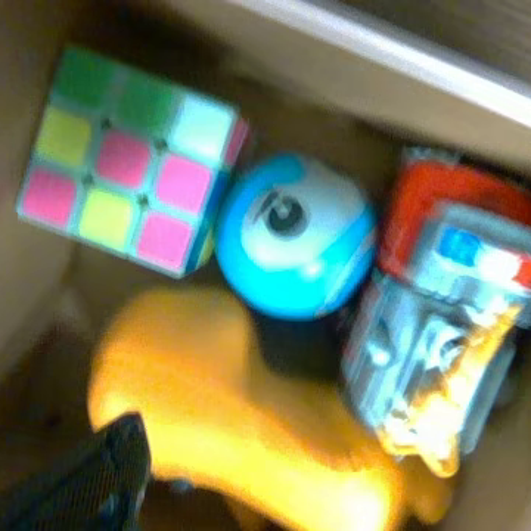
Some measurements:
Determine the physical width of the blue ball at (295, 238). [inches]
A gripper closing on the blue ball at (295, 238) needs an opening of about 2.2 in.
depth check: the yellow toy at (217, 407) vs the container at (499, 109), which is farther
Of the yellow toy at (217, 407) and the container at (499, 109), the camera is farther from the yellow toy.
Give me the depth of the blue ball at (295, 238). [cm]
Measured from the camera, the blue ball at (295, 238) is 16.2 cm away.
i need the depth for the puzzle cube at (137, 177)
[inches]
From the viewpoint of this photo, the puzzle cube at (137, 177) is 6.1 in away.
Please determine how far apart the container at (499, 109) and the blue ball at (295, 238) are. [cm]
The 3D distance between the container at (499, 109) and the blue ball at (295, 238) comes to 7.5 cm.
